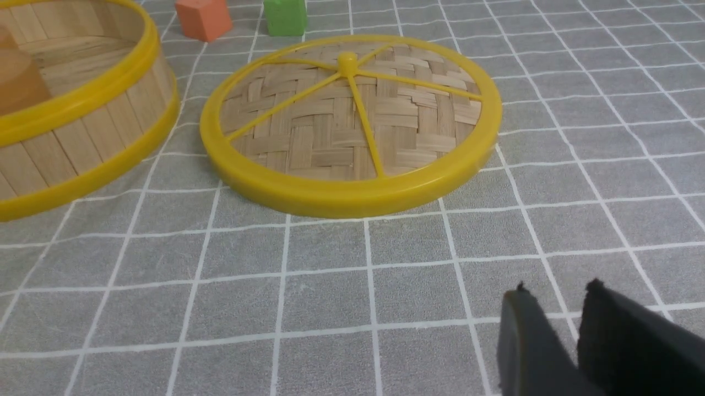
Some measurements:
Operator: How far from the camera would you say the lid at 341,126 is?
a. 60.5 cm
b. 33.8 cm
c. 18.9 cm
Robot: b
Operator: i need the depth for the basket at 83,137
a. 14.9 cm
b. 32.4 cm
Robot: b
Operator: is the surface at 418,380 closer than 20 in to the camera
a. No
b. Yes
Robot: b
